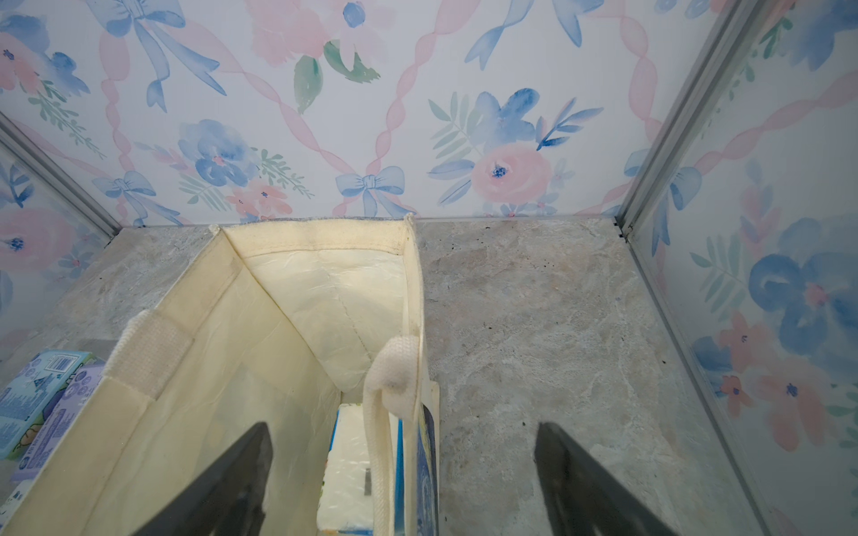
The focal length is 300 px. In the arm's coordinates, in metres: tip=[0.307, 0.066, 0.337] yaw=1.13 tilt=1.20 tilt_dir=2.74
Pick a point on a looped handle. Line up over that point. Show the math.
Looped handle: pixel (395, 371)
Where the gripper would land: (425, 478)
Offset right in the image: about -0.013 m
Offset up in the image: about 0.036 m
Image right, in the arm's axes = (cos(yaw), sin(yaw)) = (cos(1.13), sin(1.13)) = (0.427, 0.904)
Image up, in the arm's axes = (-sin(yaw), cos(yaw)) = (-0.904, 0.427)
Move = offset right * image right + offset up * image up = -0.013 * (0.427, 0.904) + 0.036 * (-0.904, 0.427) = (-0.038, 0.004) m
Goal = tip + move = (0.307, 0.066) + (-0.038, 0.004) = (0.269, 0.070) m
Distance to move = sqrt((-0.038)^2 + 0.004^2) = 0.038 m
Lined up before moving (within 0.02 m)? 0.038 >= 0.02, so no
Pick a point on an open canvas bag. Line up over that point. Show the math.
Open canvas bag: pixel (316, 237)
Where the gripper would land: (425, 478)
Offset right in the image: about -0.077 m
Offset up in the image: about 0.140 m
Image right, in the arm's axes = (cos(yaw), sin(yaw)) = (cos(1.13), sin(1.13)) = (0.427, 0.904)
Image up, in the arm's axes = (-sin(yaw), cos(yaw)) = (-0.904, 0.427)
Move = offset right * image right + offset up * image up = -0.077 * (0.427, 0.904) + 0.140 * (-0.904, 0.427) = (-0.159, -0.010) m
Goal = tip + move = (0.307, 0.066) + (-0.159, -0.010) = (0.148, 0.056) m
Distance to move = sqrt((-0.159)^2 + (-0.010)^2) = 0.159 m
Lined up before moving (within 0.02 m)? 0.159 >= 0.02, so no
